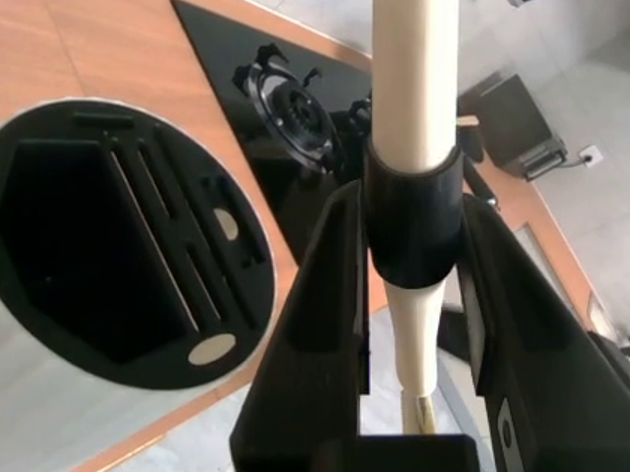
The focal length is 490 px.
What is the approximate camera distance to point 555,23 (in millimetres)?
1421

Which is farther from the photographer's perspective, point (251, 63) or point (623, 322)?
point (623, 322)

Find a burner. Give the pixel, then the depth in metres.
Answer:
[293,95], 0.775 metres

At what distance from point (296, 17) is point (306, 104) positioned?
0.906 ft

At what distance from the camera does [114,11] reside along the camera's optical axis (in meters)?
0.573

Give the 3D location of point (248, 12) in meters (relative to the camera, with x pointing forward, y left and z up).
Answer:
(0.834, 0.112, 0.381)

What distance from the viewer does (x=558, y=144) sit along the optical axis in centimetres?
156.7

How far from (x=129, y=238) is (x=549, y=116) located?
78.94 inches

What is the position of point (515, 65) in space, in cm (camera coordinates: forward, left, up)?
(160.2, -69.7, 59.7)

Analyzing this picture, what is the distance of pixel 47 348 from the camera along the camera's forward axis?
0.523ft

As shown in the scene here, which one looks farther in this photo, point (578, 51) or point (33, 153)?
point (578, 51)

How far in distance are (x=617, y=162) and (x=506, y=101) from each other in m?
0.554

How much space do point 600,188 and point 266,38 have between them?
1.532 meters

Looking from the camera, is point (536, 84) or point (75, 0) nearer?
point (75, 0)

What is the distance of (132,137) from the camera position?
220 mm

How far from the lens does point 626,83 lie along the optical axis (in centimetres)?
169.9

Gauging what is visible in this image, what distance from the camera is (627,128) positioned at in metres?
1.706

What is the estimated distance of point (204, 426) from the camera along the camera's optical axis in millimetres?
1333
